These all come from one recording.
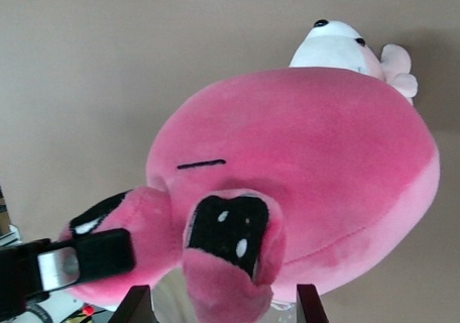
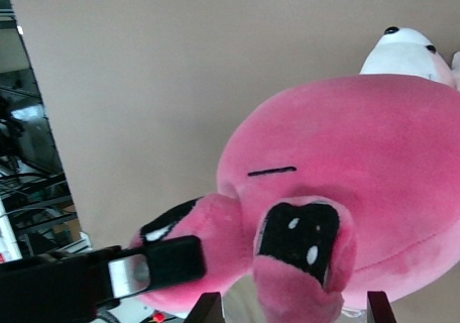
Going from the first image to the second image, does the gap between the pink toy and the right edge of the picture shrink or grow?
shrink
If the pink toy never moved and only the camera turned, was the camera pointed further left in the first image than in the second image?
no
